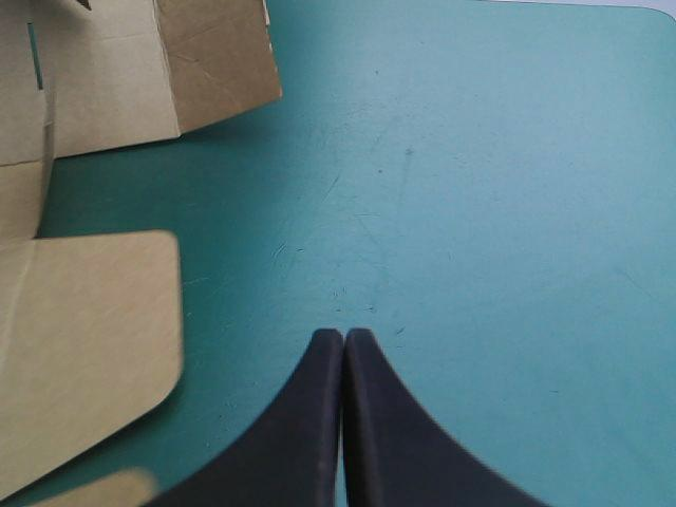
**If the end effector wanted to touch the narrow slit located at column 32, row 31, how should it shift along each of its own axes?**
245 millimeters to the left, 72 millimeters up, 344 millimeters forward

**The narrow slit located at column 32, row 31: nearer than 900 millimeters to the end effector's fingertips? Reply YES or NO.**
YES

